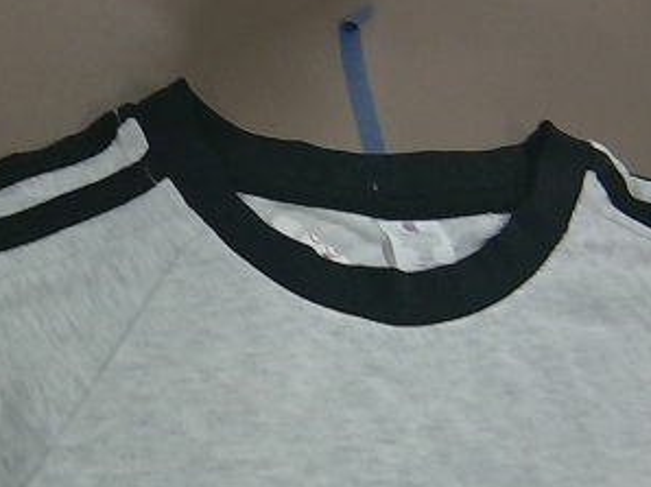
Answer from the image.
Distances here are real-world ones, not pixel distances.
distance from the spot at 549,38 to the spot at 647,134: 6 centimeters.
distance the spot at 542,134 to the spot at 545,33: 7 centimeters.
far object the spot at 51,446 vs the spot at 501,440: The spot at 501,440.
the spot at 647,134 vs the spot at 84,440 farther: The spot at 647,134.
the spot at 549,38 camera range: 47 centimeters.
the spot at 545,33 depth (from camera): 47 centimeters.
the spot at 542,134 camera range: 42 centimeters.
